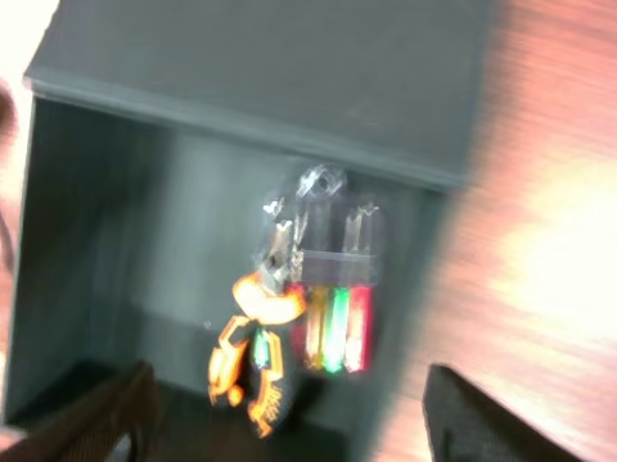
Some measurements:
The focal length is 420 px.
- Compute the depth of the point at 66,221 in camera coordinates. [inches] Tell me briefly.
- Measured from the camera, the point at 66,221 is 9.0 in away.
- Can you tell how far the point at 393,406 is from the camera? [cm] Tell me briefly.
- Looking through the camera, the point at 393,406 is about 28.3 cm away.
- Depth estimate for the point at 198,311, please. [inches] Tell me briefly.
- From the lens, the point at 198,311 is about 10.9 in away.
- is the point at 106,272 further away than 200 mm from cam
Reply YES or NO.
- YES
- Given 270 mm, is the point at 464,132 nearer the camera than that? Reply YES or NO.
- YES
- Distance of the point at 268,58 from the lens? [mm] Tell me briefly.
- The camera sees the point at 268,58 at a depth of 189 mm.
